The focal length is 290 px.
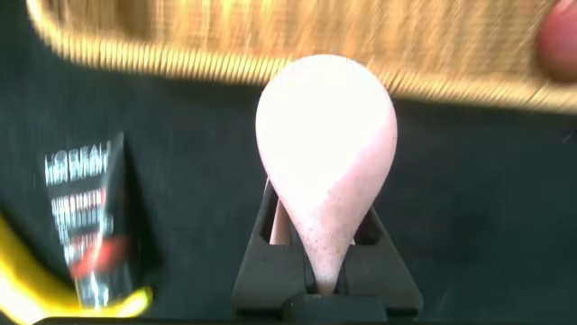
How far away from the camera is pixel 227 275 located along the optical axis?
0.868 ft

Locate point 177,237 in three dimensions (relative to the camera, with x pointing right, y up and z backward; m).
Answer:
(-0.096, -0.063, -0.255)

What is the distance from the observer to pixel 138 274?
24.2cm

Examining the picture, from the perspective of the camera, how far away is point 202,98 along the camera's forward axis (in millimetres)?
222

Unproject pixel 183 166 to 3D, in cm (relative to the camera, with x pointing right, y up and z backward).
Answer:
(-8.3, -0.1, -23.7)

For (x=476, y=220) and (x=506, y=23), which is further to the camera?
(x=476, y=220)

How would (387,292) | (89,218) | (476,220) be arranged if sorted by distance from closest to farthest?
(387,292), (89,218), (476,220)

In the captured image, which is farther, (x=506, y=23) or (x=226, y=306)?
(x=226, y=306)

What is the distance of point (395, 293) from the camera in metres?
0.072

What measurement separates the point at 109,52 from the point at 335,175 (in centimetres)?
14.2

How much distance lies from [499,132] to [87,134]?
1.058 feet

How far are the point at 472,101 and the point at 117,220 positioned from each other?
286 mm

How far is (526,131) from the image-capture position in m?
0.223

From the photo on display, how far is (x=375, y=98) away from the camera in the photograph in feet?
0.252

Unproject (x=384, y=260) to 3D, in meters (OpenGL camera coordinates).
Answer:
(0.027, -0.026, -0.080)

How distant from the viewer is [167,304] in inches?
10.88

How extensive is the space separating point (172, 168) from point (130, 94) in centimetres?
6.4

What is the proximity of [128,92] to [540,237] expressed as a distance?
35.6 cm

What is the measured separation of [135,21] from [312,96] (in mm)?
186

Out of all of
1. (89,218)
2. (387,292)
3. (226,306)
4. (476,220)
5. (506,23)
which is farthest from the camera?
(226,306)

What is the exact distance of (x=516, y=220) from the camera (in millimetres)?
242

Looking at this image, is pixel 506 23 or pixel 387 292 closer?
pixel 387 292

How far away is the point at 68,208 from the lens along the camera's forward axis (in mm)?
224
